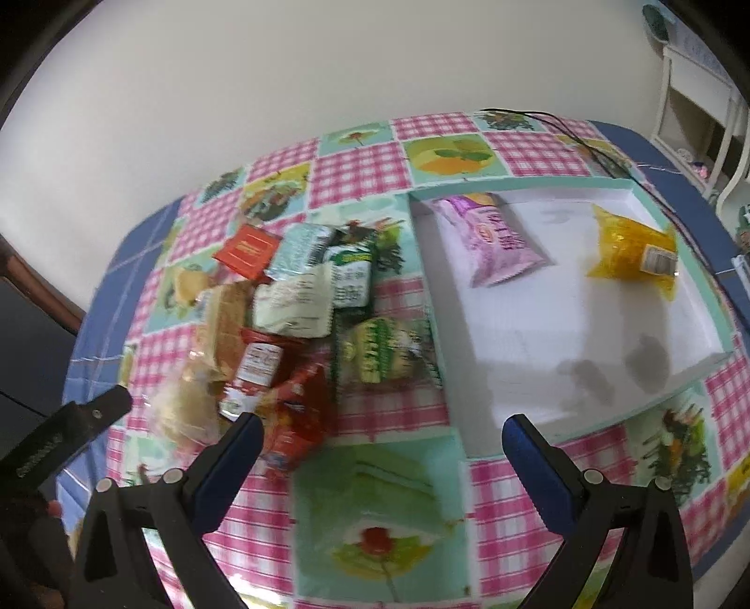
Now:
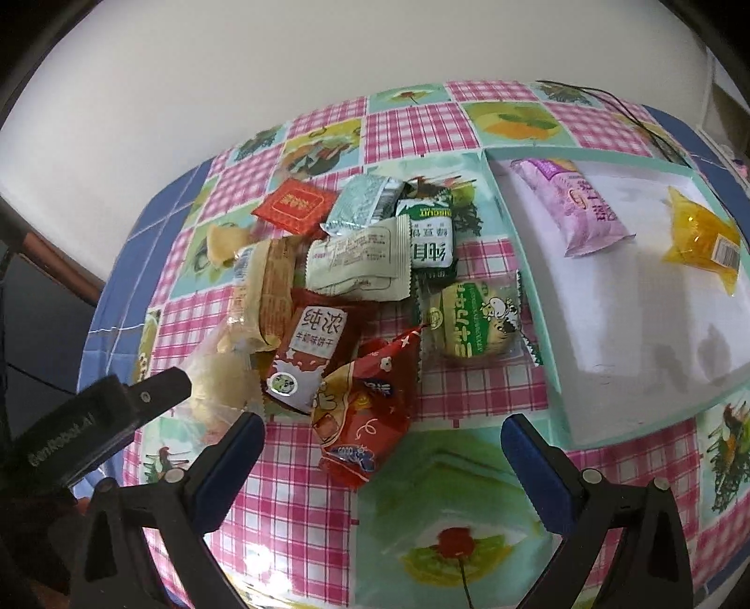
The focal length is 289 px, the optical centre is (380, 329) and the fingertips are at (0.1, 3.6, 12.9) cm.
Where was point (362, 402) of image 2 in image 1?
[284, 420]
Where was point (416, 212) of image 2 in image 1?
[340, 259]
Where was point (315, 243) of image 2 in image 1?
[260, 287]
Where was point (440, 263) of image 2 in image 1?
[357, 303]
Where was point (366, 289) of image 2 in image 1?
[295, 328]
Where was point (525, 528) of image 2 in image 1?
[438, 530]
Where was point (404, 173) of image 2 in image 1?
[341, 217]
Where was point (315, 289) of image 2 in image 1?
[258, 328]
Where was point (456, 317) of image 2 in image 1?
[365, 349]
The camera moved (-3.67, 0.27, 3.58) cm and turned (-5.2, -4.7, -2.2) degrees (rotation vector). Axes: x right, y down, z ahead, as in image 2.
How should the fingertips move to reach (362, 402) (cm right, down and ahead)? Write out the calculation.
In image 1: (284, 420)
Lens distortion: too large to triangulate
Depth ≈ 13.1 cm
Right of the camera = (x - centre x) × depth / focal length = (362 - 380) × 13.1 / 289 = -0.8 cm
Down from the camera = (y - centre y) × depth / focal length = (402 - 329) × 13.1 / 289 = 3.3 cm
Offset = (right, down, depth) - fingertips = (-0.8, 3.3, 13.1) - (0.1, 3.6, 12.9) = (-0.9, -0.3, 0.2) cm
Between the fingers? yes
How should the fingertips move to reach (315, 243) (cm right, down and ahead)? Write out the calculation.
In image 1: (260, 287)
Lens distortion: too large to triangulate
Depth ≈ 22.3 cm
Right of the camera ≈ -5.3 cm
Down from the camera ≈ -7.0 cm
Offset = (right, down, depth) - fingertips = (-5.3, -7.0, 22.3) - (0.1, 3.6, 12.9) = (-5.4, -10.6, 9.4) cm
Between the fingers? no
